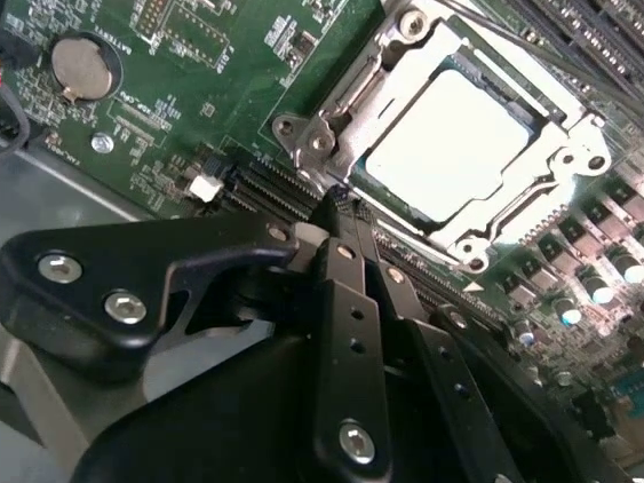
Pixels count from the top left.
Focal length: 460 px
Pixel 391,180 is how far from the camera? Give it in centimetres. Return JSON.
=> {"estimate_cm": 16.0}
Does the gap between the lens and the green motherboard located at 176,111 exceed 30 cm? Return JSON.
=> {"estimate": false}
